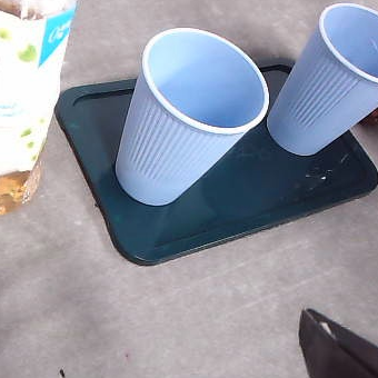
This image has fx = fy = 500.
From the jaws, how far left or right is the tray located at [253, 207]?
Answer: 10 cm to the right
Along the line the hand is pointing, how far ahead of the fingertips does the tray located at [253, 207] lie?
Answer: 28 cm
